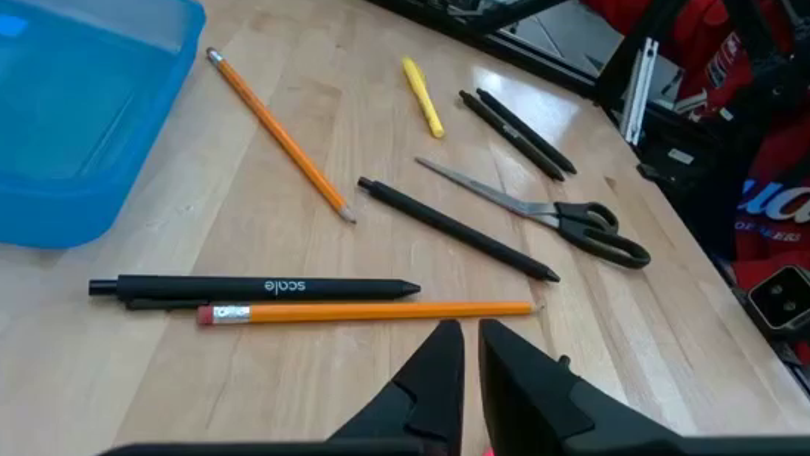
To point the jaws dead-on at the yellow pen near [415, 77], how much should they move horizontally and vertically in the tool frame?
1: 1.8 centimeters to the left, 5.5 centimeters down 2: 1.8 centimeters to the left, 5.5 centimeters up
2: 1.8 centimeters to the left, 5.5 centimeters up

Is it a move to the right to line the TCP up with the orange pencil near [219, 62]?
1: Yes 2: No
2: No

Sideways, where's the black pen near [146, 291] compared to the fingertips?
1: 11.6 centimeters to the left 2: 11.6 centimeters to the right
1: 11.6 centimeters to the left

How far must you still advance to be level with the orange pencil near [219, 62]?
1: 53.6 centimeters 2: 25.5 centimeters
2: 25.5 centimeters

Determine the axial distance between the fingertips and the black pen near [146, 291].
1: 6.9 centimeters 2: 9.8 centimeters 3: 13.8 centimeters 4: 4.9 centimeters
1: 6.9 centimeters

Gripper vs the orange pencil near [219, 62] in the camera picture: move up or move down to point straight at it?
1: up 2: down
1: up

